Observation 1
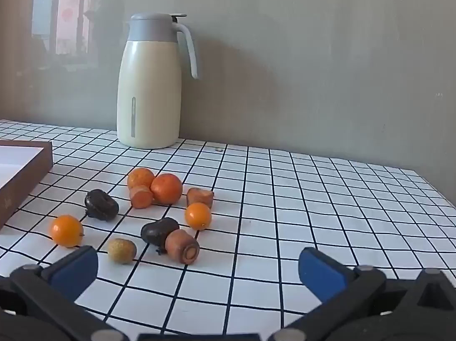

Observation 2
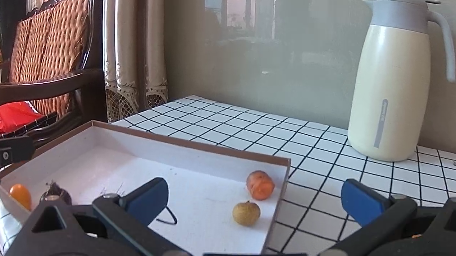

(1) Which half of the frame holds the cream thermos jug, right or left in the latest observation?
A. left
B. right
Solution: B
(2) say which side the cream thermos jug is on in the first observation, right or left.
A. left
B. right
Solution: A
